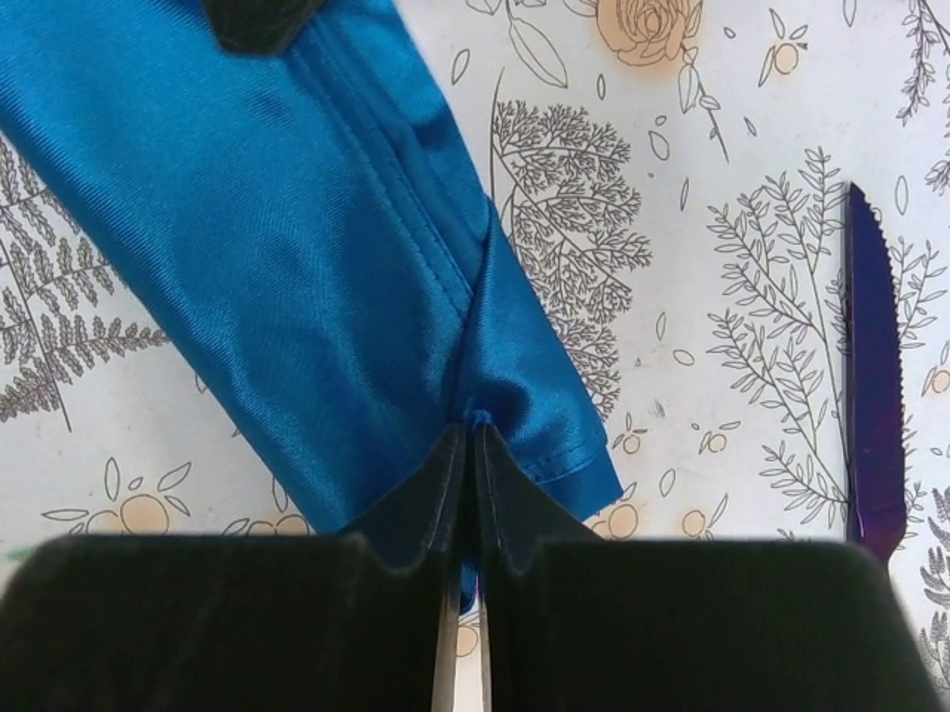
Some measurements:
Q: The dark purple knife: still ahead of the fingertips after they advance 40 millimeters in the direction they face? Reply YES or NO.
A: NO
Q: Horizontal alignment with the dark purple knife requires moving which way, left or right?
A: To reach the dark purple knife, the hand has to go right.
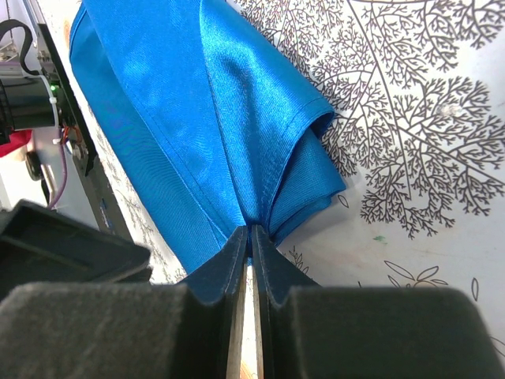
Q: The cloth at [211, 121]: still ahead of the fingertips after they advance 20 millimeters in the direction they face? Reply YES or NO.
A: YES
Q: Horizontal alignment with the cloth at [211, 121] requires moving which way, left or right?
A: To reach the cloth at [211, 121], the hand has to go left.
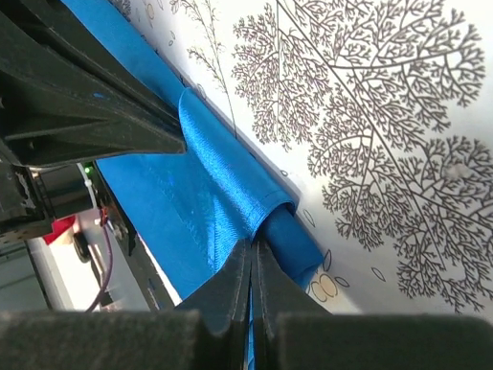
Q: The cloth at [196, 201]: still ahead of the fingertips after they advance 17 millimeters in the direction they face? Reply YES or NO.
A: YES
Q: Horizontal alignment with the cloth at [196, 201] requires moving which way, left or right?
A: To reach the cloth at [196, 201], the hand has to go left.
